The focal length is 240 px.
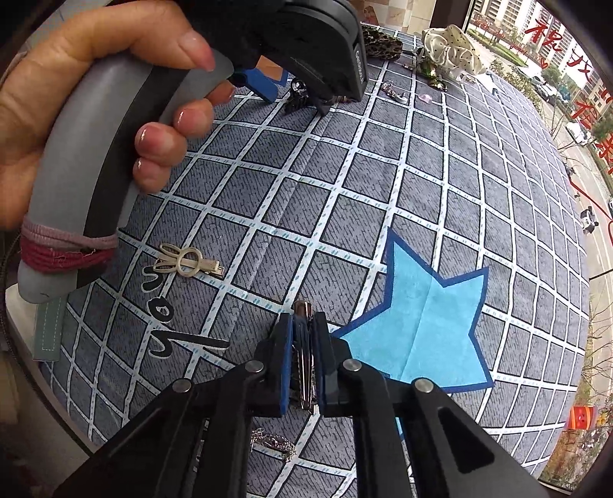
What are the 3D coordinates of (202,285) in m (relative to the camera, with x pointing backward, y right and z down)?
(-0.132, -0.059, 0.014)

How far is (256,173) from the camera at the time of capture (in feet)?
0.500

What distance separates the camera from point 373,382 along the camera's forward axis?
0.066m

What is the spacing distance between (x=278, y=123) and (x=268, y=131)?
0.012m

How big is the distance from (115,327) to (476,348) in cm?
24.5

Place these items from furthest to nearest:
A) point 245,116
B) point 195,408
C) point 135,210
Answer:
point 245,116 → point 135,210 → point 195,408

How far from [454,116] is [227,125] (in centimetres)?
22.8

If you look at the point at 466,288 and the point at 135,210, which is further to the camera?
the point at 135,210

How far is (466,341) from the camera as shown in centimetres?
11.6

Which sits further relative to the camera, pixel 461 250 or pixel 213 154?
pixel 213 154

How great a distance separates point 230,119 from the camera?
0.557 feet

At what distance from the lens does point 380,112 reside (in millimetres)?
170

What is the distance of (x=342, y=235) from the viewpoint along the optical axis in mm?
138

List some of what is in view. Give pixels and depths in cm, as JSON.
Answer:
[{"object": "silver metal hair clip", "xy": [303, 308], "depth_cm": 12.5}, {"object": "beige rabbit-shaped clip", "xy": [188, 264], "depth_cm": 13.5}]

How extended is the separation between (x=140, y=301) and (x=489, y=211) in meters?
0.268

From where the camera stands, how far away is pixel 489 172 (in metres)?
0.153

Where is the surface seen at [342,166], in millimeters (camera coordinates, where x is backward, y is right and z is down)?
(-153, 29, -66)

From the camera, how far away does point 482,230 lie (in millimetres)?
137
